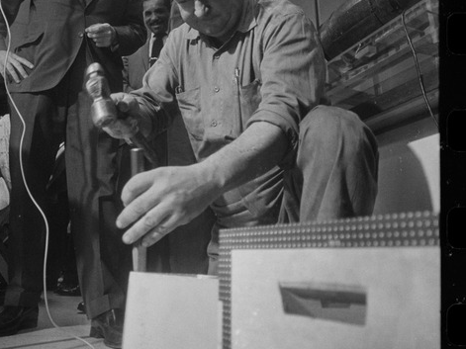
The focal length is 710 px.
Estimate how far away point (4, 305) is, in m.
2.305
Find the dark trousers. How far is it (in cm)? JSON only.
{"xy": [81, 195], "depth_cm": 232.5}
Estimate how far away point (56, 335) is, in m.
2.281
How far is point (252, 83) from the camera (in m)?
2.339
